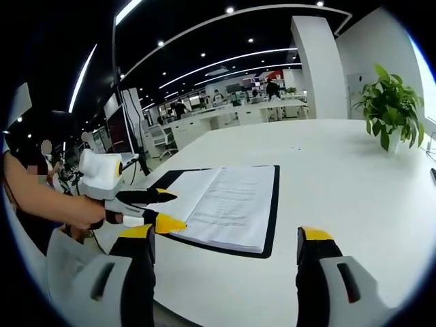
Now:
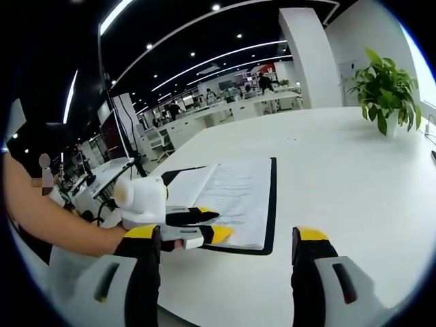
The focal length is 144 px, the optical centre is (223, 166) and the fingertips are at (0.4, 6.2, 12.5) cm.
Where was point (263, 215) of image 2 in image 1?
[264, 220]
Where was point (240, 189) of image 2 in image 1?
[244, 193]
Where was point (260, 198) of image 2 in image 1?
[262, 203]
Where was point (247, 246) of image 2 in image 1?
[247, 249]
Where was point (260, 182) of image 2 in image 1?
[263, 188]
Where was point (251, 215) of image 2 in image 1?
[252, 219]
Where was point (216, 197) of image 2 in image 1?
[219, 200]
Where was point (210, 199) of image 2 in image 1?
[213, 201]
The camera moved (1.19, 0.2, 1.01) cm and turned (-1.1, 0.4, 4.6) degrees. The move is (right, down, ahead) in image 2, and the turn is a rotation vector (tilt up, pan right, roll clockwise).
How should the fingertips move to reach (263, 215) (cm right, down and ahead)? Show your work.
Same point in image 1: (264, 220)
Lens distortion: small
With the camera's turn undone = (264, 220) rotated by (1.1, -0.4, -4.6) degrees = (267, 213)
Parallax in x = 267 - 263 = 4 px, too small to triangulate
Depth by eye ≈ 25.7 cm
Right of the camera ≈ 7.6 cm
Down from the camera ≈ 9.4 cm
Offset = (right, down, depth) - fingertips = (7.6, 9.4, 25.7) - (0.4, 6.2, 12.5) = (7.2, 3.2, 13.2) cm
Is that point where the fingertips would close? no
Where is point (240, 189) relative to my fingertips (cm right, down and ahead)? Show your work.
Same point in image 1: (244, 193)
Lens distortion: small
With the camera's turn undone = (244, 193) rotated by (1.1, -0.4, -4.6) degrees = (245, 188)
Parallax in x = 245 - 240 = 5 px, too small to triangulate
Depth by eye ≈ 35.4 cm
Right of the camera = (x - centre x) · depth / focal length = (240 - 223) · 35.4 / 144 = 4.2 cm
Down from the camera = (y - centre y) · depth / focal length = (189 - 166) · 35.4 / 144 = 5.7 cm
Offset = (right, down, depth) - fingertips = (4.2, 5.7, 35.4) - (0.4, 6.2, 12.5) = (3.8, -0.5, 22.9) cm
Is that point where the fingertips would close? no
